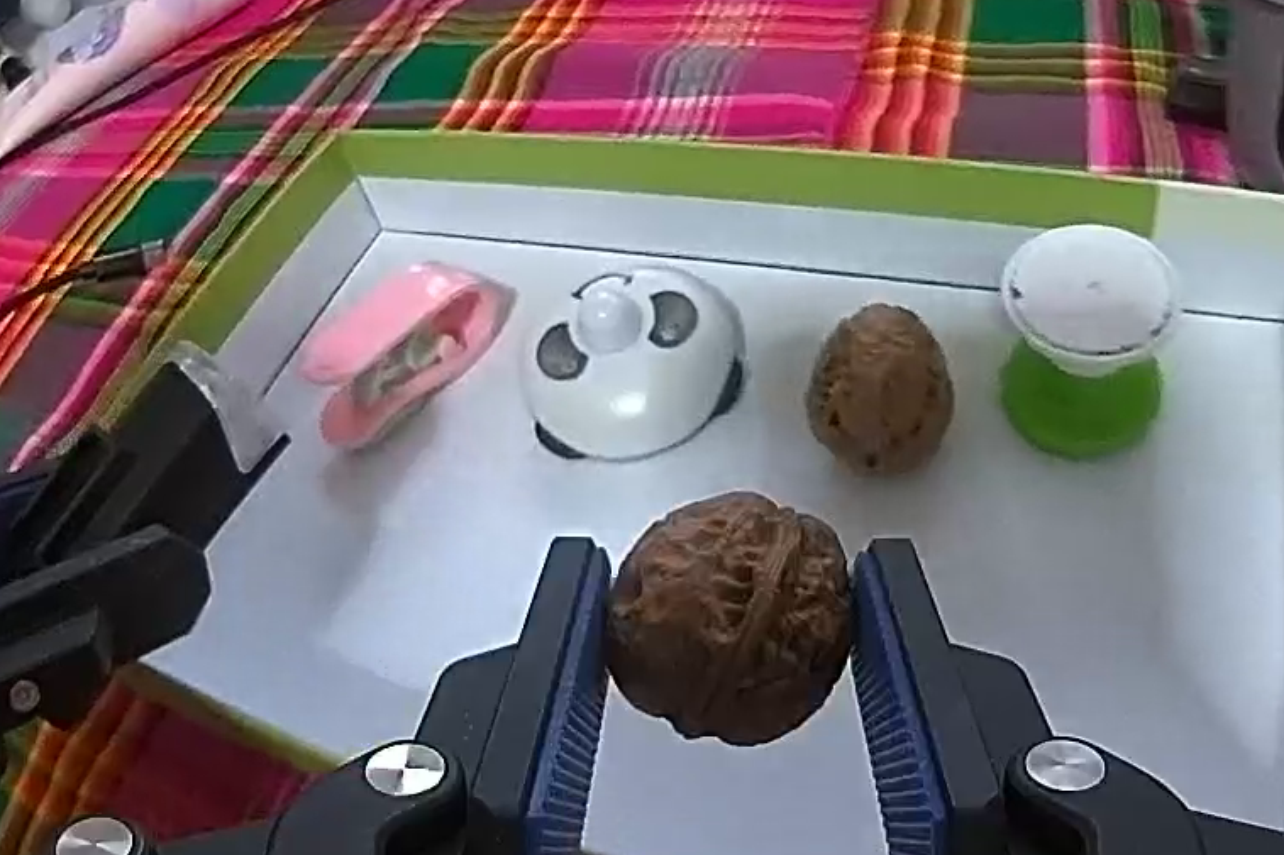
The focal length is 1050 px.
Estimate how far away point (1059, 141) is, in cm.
25.6
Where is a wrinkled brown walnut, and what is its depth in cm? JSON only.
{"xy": [878, 386], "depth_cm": 17.9}
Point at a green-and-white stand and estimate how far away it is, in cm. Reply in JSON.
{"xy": [1083, 339], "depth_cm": 17.1}
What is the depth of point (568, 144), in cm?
23.4
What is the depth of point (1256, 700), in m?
0.149
